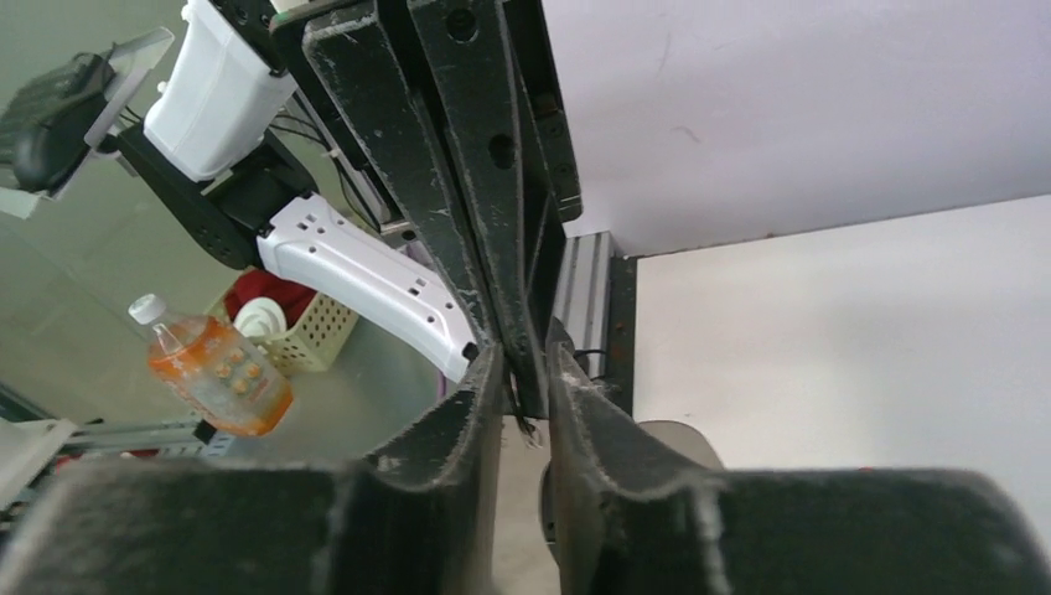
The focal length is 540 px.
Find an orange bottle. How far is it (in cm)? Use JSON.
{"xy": [213, 368], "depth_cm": 57.3}
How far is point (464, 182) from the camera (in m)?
0.15
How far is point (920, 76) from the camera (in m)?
0.52
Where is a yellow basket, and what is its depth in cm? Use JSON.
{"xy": [300, 350], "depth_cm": 66.1}
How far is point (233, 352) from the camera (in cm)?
59.2
